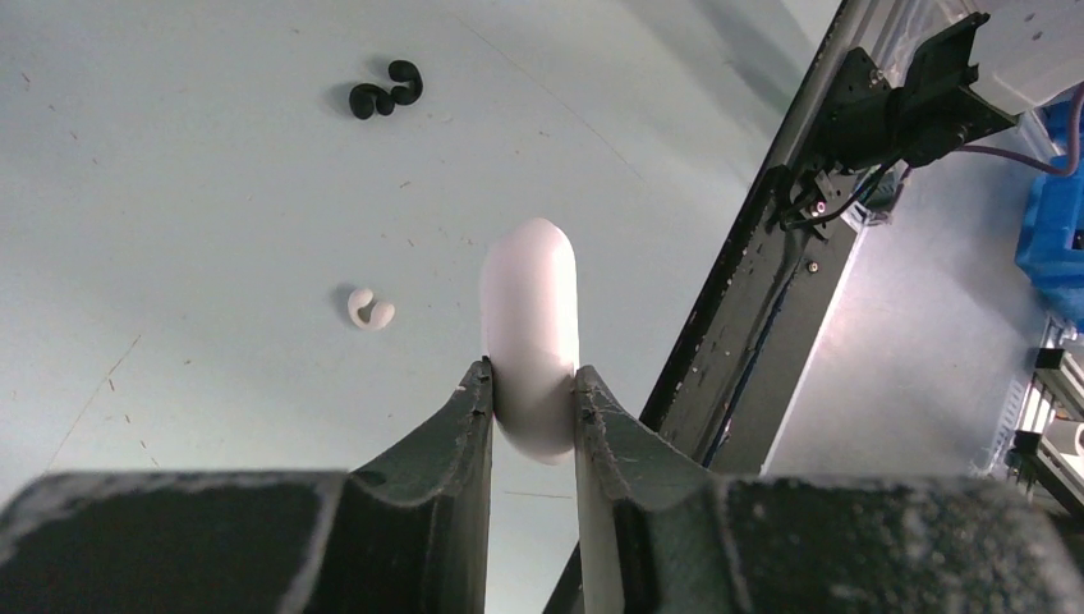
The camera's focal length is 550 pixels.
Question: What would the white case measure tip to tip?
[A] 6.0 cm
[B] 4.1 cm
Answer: A

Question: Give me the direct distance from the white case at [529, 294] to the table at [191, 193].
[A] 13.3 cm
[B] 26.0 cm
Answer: B

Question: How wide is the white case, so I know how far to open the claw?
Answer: 2.5 cm

